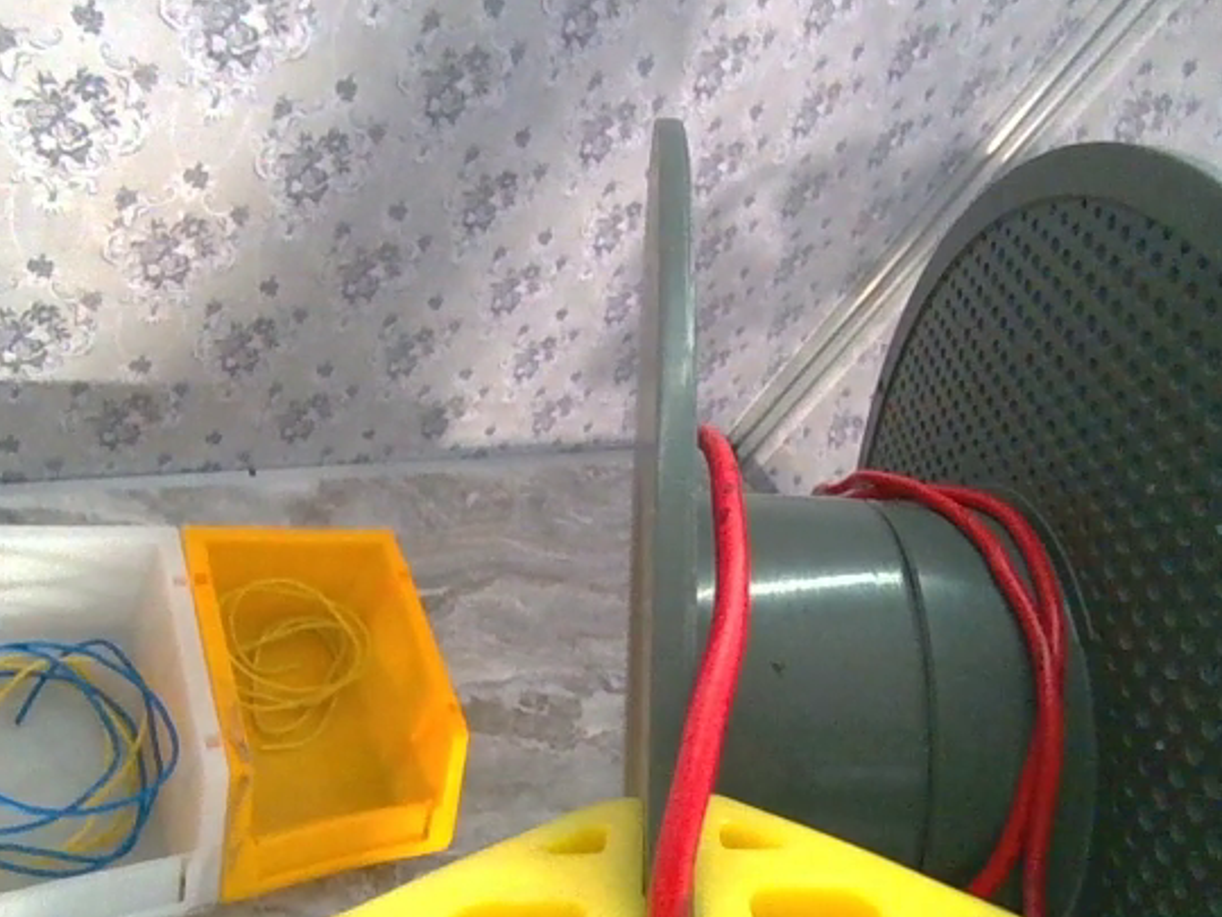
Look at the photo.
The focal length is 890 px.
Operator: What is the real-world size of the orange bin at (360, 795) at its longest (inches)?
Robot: Estimated 7.2 in.
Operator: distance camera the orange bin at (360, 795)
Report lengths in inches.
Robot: The camera is 19.7 in from the orange bin at (360, 795).
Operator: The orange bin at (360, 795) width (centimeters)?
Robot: 12.1 cm wide.
